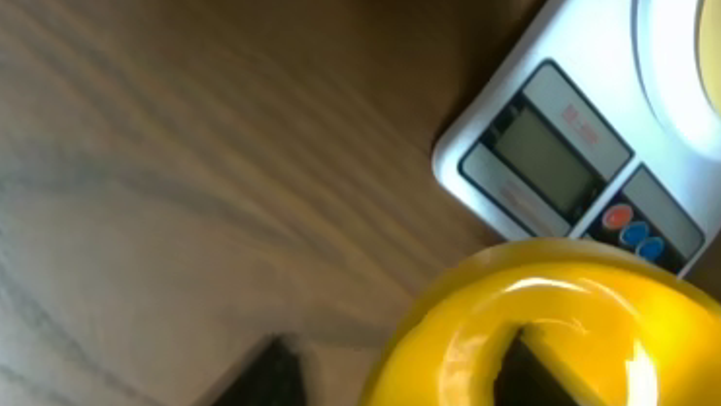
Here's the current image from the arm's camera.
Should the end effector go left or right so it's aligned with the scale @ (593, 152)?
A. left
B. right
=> B
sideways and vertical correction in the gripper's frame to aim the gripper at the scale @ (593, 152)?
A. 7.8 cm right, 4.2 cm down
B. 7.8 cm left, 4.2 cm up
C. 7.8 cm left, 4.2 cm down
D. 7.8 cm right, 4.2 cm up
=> A
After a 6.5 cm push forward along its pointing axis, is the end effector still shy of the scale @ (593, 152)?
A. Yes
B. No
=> A
